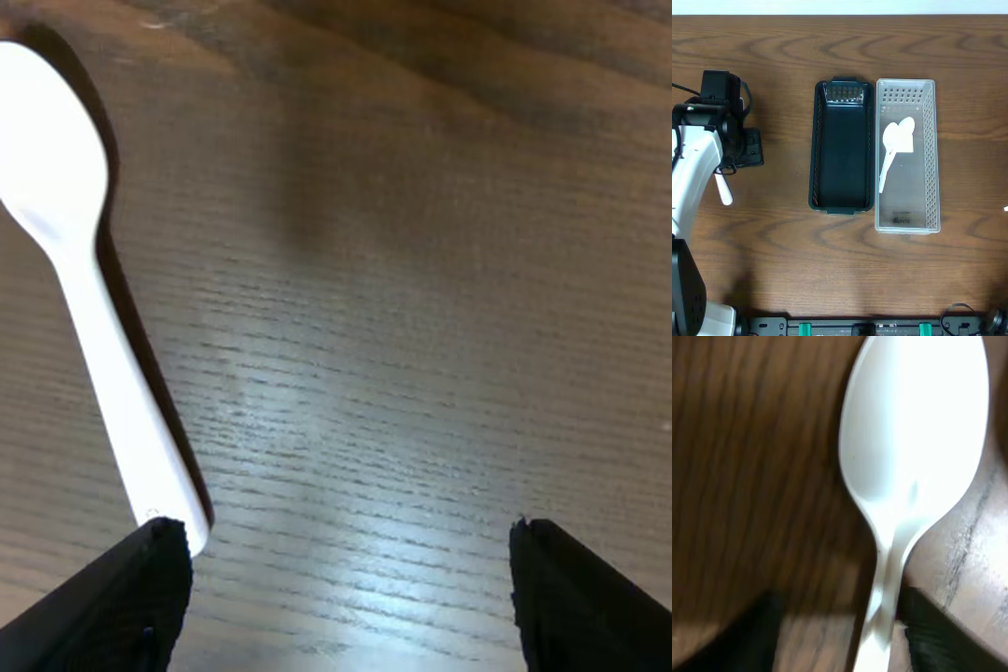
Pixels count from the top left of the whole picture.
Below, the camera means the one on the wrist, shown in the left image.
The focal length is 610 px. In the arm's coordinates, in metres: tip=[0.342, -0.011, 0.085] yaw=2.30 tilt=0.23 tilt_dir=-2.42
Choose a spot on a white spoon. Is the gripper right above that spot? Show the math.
White spoon: pixel (95, 297)
Going straight down, the gripper lands at: (339, 376)
Error right in the image ≈ -0.072 m
Error up in the image ≈ 0.025 m
Image right, in the arm's axes = (cos(yaw), sin(yaw)) = (cos(2.30), sin(2.30)) = (-0.666, 0.746)
Image up, in the arm's axes = (-sin(yaw), cos(yaw)) = (-0.746, -0.666)
Move = error right × image right + error up × image up = -0.072 × (-0.666, 0.746) + 0.025 × (-0.746, -0.666) = (0.029, -0.070) m
Target = tip + move = (0.342, -0.011) + (0.029, -0.070) = (0.371, -0.081) m
Distance to move = √(0.029² + (-0.070)²) = 0.076 m
Lined up (within 0.02 m)? 0.076 ≥ 0.02, so no
